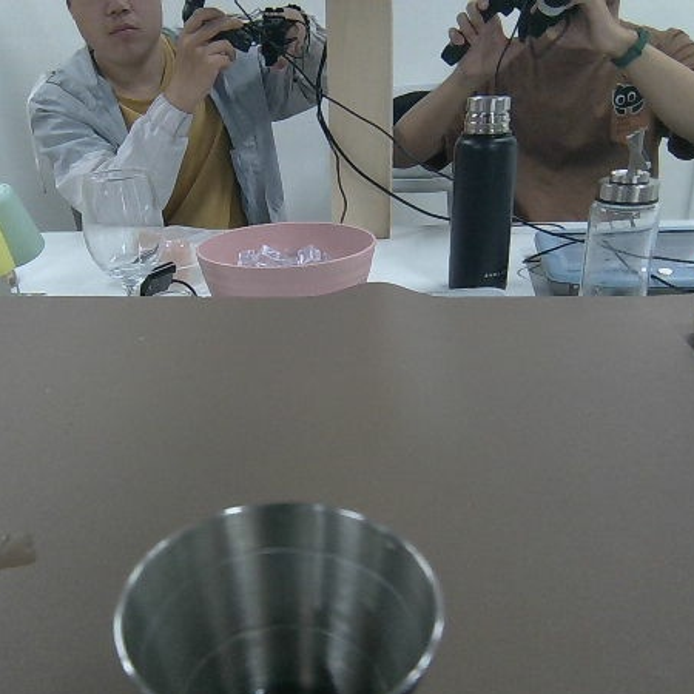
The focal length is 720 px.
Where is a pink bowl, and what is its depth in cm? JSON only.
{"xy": [323, 276], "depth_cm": 69.5}
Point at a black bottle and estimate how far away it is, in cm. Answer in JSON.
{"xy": [488, 145], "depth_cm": 80.5}
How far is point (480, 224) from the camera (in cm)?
84.1
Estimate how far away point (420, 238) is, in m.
1.14
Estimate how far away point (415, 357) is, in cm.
46.5
